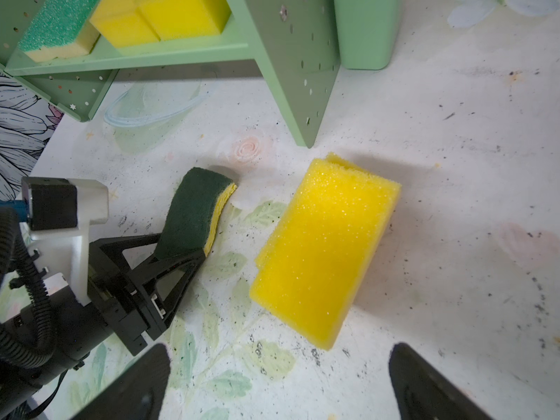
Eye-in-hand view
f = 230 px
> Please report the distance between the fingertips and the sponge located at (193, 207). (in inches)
8.7in
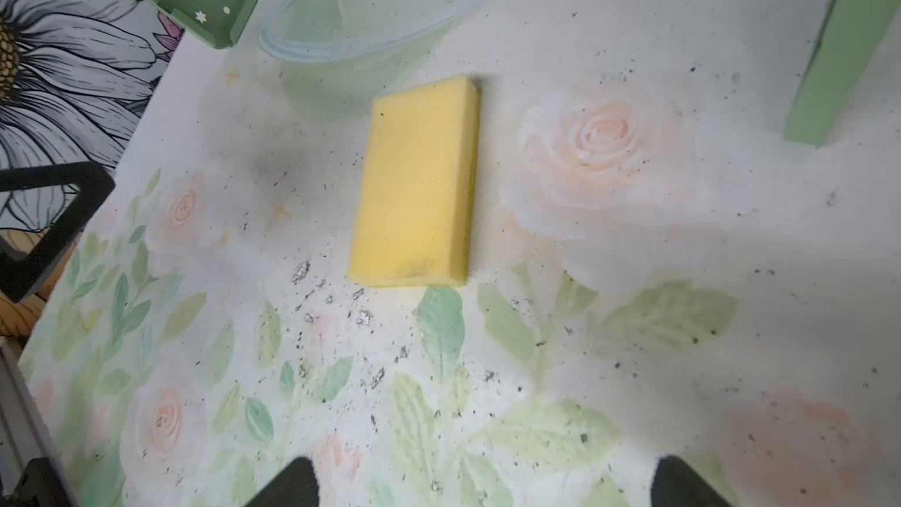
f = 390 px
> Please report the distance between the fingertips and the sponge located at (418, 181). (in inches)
6.5in
